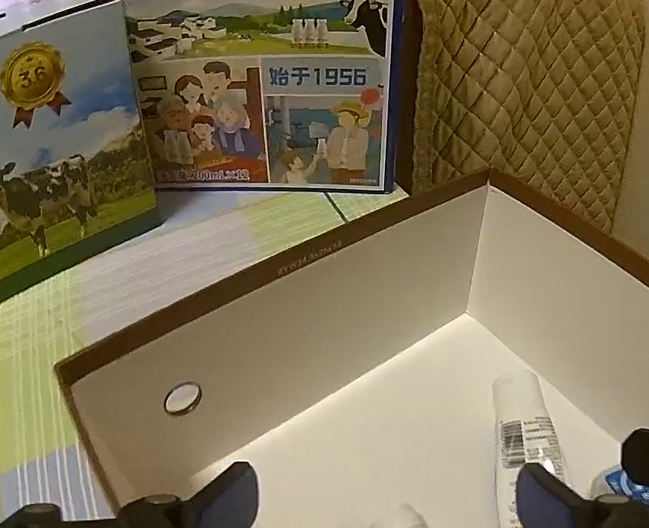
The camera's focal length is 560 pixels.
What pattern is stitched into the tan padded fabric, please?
A quilted diamond pattern

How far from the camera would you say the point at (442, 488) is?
about 273 mm

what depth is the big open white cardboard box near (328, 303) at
about 275 mm

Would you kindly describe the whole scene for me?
An open box with a white interior and brown edges sits on a pastel-coloured patterned surface, with a white tube and part of another item inside it. Behind it are printed cartons showing cows, green fields and cartoon people, next to a tan padded fabric. Dark gripper parts are visible along the bottom edge.

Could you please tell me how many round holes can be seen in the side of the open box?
There is one round hole visible in the side of the open box.

